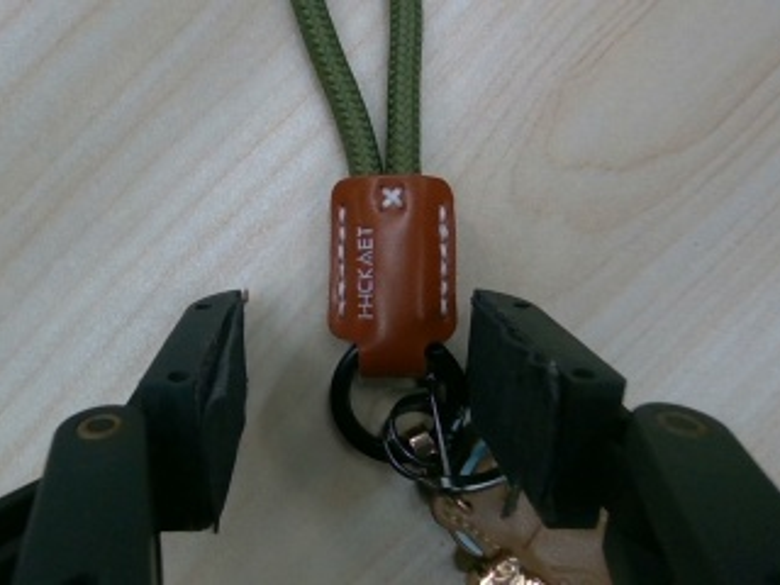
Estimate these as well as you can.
the brown leather tag length ... 4.0 cm
the brown leather tag span across ... 2.5 cm
sensor-to-brown leather tag distance ... 10.3 cm
